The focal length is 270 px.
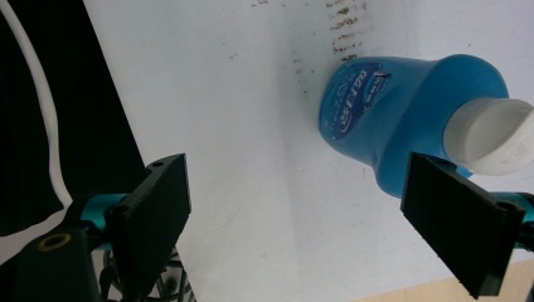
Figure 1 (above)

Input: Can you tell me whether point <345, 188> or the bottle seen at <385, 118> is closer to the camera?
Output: The bottle seen at <385, 118>.
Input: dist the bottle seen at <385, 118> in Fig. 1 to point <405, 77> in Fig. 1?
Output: 0.026 metres.
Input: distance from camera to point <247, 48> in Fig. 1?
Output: 0.271 metres.
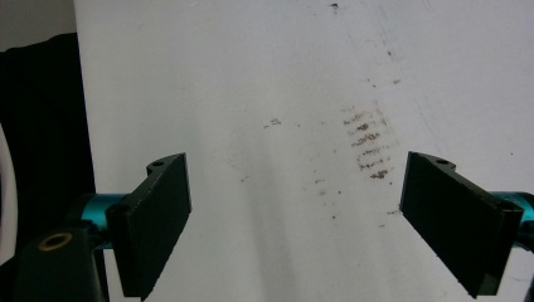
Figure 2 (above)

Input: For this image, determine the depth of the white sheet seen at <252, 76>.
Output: 0.258 metres.
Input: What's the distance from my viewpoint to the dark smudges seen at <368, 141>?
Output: 0.247 metres.
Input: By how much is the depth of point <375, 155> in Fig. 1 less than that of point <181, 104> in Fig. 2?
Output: 0.079 metres.
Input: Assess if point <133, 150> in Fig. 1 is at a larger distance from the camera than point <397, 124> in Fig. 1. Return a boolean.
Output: True
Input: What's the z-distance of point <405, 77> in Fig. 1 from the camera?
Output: 0.156 metres.
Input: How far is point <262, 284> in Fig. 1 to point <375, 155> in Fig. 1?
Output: 0.254 metres.
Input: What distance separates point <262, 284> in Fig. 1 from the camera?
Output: 0.346 metres.
